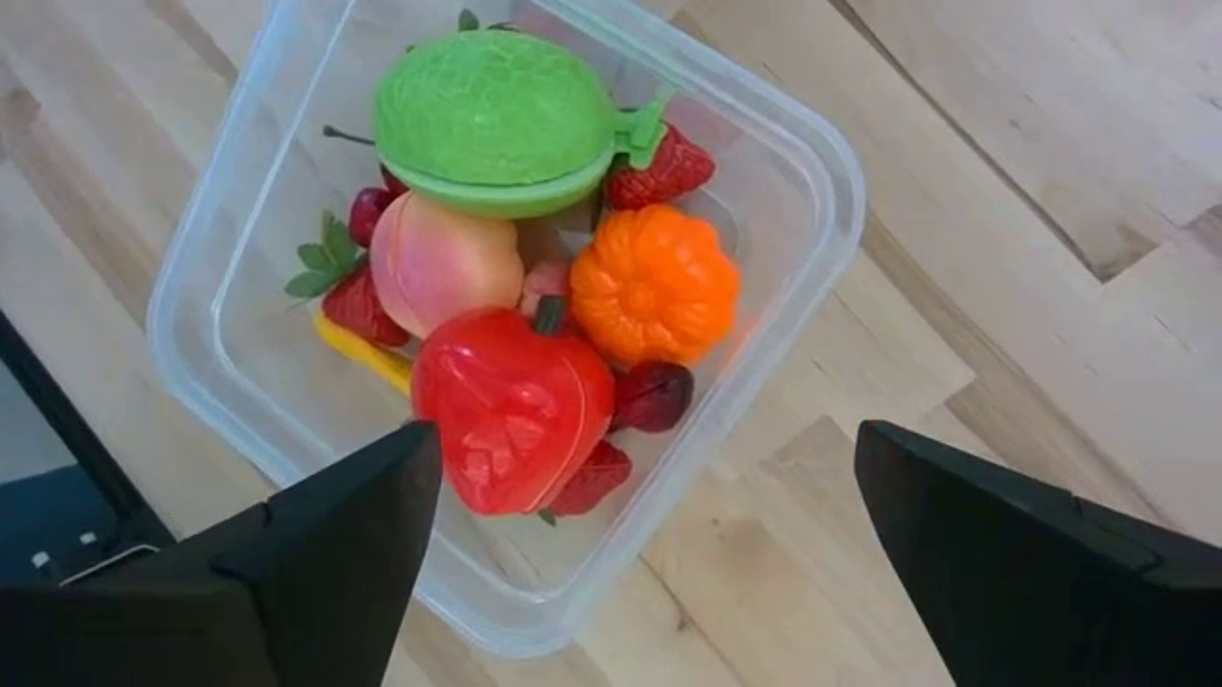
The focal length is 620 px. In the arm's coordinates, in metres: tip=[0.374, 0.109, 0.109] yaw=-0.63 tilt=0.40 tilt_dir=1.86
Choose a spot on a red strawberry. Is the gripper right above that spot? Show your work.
Red strawberry: at (680, 170)
Where the gripper would land: (711, 395)
Error right in the image ≈ -0.017 m
Error up in the image ≈ 0.061 m
Image right, in the arm's axes = (cos(yaw), sin(yaw)) = (cos(-0.63), sin(-0.63)) = (0.808, -0.589)
Image up, in the arm's axes = (-sin(yaw), cos(yaw)) = (0.589, 0.808)
Move = error right * image right + error up * image up = -0.017 * (0.808, -0.589) + 0.061 * (0.589, 0.808) = (0.022, 0.059) m
Target = tip + move = (0.374, 0.109) + (0.022, 0.059) = (0.396, 0.168) m
Length of the move = sqrt(0.022^2 + 0.059^2) = 0.063 m
Lined up (within 0.02 m)? 0.063 >= 0.02, so no
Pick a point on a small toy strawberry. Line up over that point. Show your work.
Small toy strawberry: at (604, 474)
Where the gripper would land: (711, 395)
Error right in the image ≈ -0.039 m
Error up in the image ≈ -0.035 m
Image right, in the arm's axes = (cos(yaw), sin(yaw)) = (cos(-0.63), sin(-0.63)) = (0.808, -0.589)
Image up, in the arm's axes = (-sin(yaw), cos(yaw)) = (0.589, 0.808)
Move = error right * image right + error up * image up = -0.039 * (0.808, -0.589) + (-0.035) * (0.589, 0.808) = (-0.052, -0.005) m
Target = tip + move = (0.374, 0.109) + (-0.052, -0.005) = (0.322, 0.104) m
Length of the move = sqrt((-0.052)^2 + (-0.005)^2) = 0.052 m
Lined up to begin with (within 0.02 m)? 0.052 >= 0.02, so no
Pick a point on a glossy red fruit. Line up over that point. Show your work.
Glossy red fruit: at (363, 218)
Where the gripper would land: (711, 395)
Error right in the image ≈ -0.130 m
Error up in the image ≈ 0.049 m
Image right, in the arm's axes = (cos(yaw), sin(yaw)) = (cos(-0.63), sin(-0.63)) = (0.808, -0.589)
Image up, in the arm's axes = (-sin(yaw), cos(yaw)) = (0.589, 0.808)
Move = error right * image right + error up * image up = -0.130 * (0.808, -0.589) + 0.049 * (0.589, 0.808) = (-0.076, 0.116) m
Target = tip + move = (0.374, 0.109) + (-0.076, 0.116) = (0.298, 0.225) m
Length of the move = sqrt((-0.076)^2 + 0.116^2) = 0.139 m
Lined up to begin with (within 0.02 m)? 0.139 >= 0.02, so no
